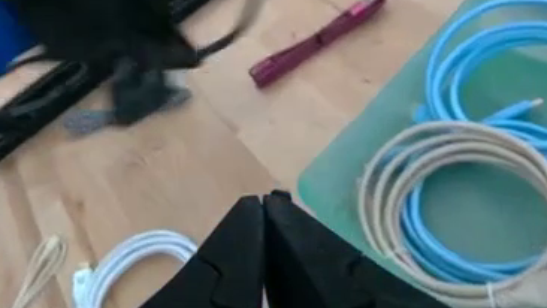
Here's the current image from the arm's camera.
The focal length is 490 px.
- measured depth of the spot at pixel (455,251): 38.5cm
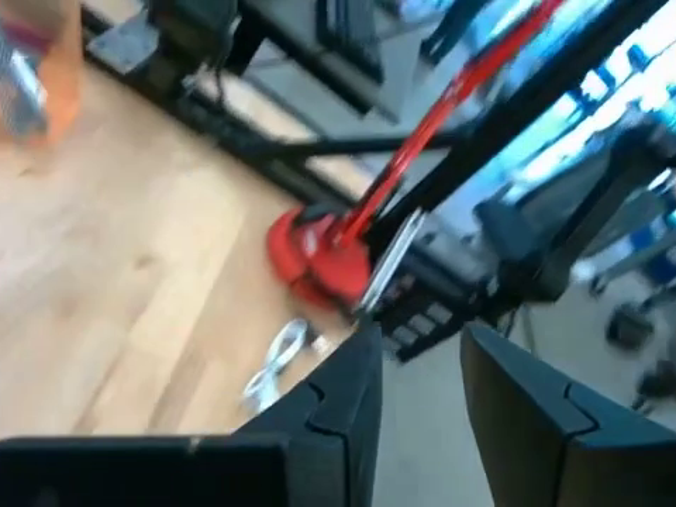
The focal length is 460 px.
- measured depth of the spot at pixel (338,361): 8.3cm
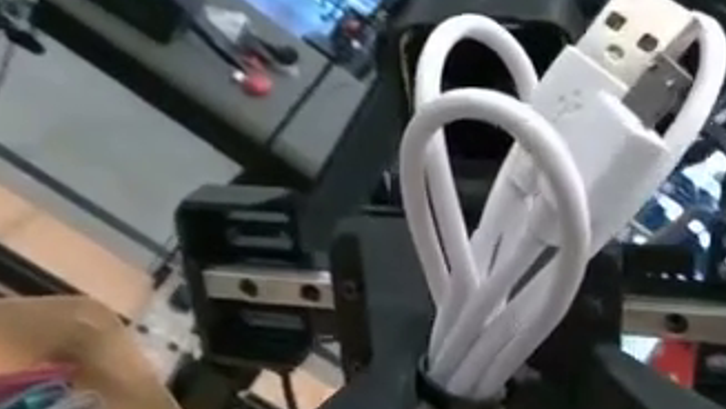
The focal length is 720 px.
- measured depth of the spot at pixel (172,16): 88.3cm
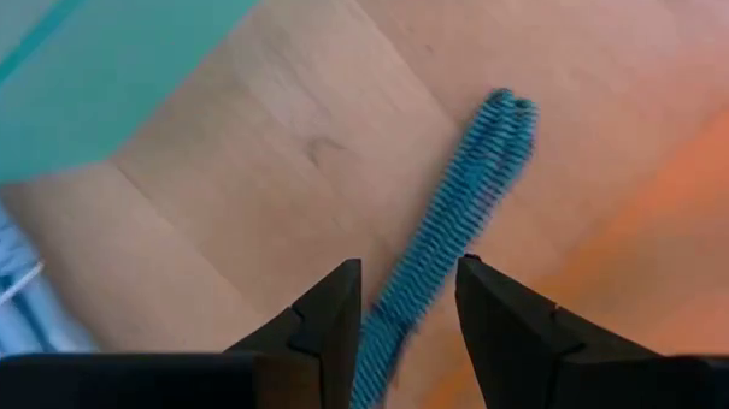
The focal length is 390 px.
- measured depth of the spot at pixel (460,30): 13.7cm
